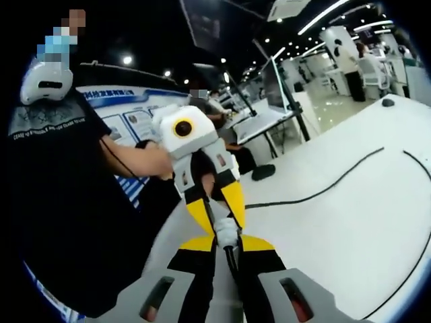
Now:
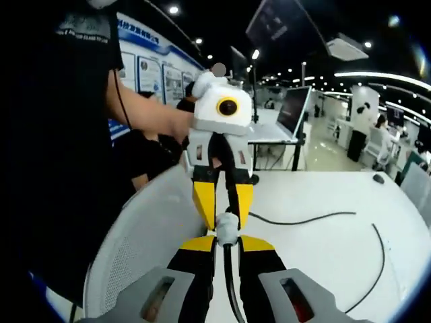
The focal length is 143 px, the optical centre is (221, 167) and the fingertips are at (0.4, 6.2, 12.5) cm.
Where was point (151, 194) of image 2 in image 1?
[174, 222]
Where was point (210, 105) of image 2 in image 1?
[169, 135]
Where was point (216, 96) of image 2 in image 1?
[168, 126]
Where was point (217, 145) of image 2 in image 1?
[199, 161]
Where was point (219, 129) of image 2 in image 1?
[192, 148]
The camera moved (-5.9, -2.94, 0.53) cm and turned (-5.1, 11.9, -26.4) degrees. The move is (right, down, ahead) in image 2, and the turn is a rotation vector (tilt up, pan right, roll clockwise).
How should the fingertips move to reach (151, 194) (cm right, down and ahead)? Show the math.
Match in image 1: (174, 222)
Lens distortion: small
Corrected for the turn = (174, 222) rotated by (5.1, -11.9, 26.4) degrees = (121, 178)
Disparity in x = 121 - 151 = -30 px
Pixels from centre = 121 - 221 = -100 px
Depth = (focal length · move right - pixels from centre · move ahead) / disparity = (143 · (-5.9) - (-100) · 0.53) / (-30) = (-843.7 - (-53)) / (-30) = -790.7 / (-30) = 26.4 cm
Right of the camera ≈ -14.5 cm
Down from the camera ≈ 5.6 cm
Offset = (right, down, depth) - fingertips = (-14.5, 5.6, 26.4) - (0.4, 6.2, 12.5) = (-14.9, -0.6, 13.9) cm
If I closed now, would that point be between the fingertips? no
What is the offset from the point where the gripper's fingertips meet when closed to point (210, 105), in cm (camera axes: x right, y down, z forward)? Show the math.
Match in image 1: (169, 135)
Lens distortion: small
Corrected for the turn = (169, 135) rotated by (5.1, -11.9, 26.4) degrees = (157, 88)
Disparity in x = 157 - 210 = -53 px
Pixels from centre = 157 - 221 = -64 px
Depth = (focal length · move right - pixels from centre · move ahead) / disparity = (143 · (-5.9) - (-64) · 0.53) / (-53) = (-843.7 - (-33.92)) / (-53) = -809.78 / (-53) = 15.3 cm
Right of the camera ≈ -1.3 cm
Down from the camera ≈ -7.1 cm
Offset = (right, down, depth) - fingertips = (-1.3, -7.1, 15.3) - (0.4, 6.2, 12.5) = (-1.7, -13.3, 2.8) cm
If I closed now, would that point be between the fingertips? no
